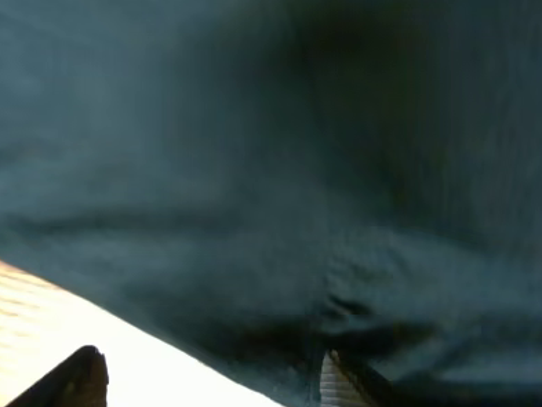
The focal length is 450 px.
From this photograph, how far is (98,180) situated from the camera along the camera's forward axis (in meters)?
0.142

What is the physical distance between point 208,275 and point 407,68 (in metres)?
0.085

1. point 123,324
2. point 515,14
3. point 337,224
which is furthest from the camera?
point 123,324

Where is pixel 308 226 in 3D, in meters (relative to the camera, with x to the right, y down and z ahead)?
(0.011, 0.007, 0.137)

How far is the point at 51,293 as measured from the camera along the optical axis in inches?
6.32

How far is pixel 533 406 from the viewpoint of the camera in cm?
14.3

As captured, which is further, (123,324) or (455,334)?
(123,324)

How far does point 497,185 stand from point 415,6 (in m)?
0.051

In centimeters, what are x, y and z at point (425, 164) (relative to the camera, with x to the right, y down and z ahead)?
(4.1, -1.0, 12.6)

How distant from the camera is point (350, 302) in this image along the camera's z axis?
0.142 meters

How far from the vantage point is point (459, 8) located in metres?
0.113

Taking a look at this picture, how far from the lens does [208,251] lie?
0.145 metres

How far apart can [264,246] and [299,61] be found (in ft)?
0.183

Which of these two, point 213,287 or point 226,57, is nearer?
point 226,57

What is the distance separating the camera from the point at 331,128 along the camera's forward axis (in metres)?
0.127

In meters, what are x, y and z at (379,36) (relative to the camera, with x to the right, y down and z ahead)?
(0.027, -0.042, 0.117)

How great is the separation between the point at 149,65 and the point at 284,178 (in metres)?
0.051

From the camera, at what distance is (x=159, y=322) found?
15.8 centimetres

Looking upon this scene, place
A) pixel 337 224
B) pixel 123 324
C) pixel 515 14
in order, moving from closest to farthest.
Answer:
pixel 515 14 → pixel 337 224 → pixel 123 324

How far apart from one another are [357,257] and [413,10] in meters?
0.068

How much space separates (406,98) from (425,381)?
0.086m

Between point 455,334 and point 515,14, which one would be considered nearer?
point 515,14

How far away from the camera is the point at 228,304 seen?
0.150 m
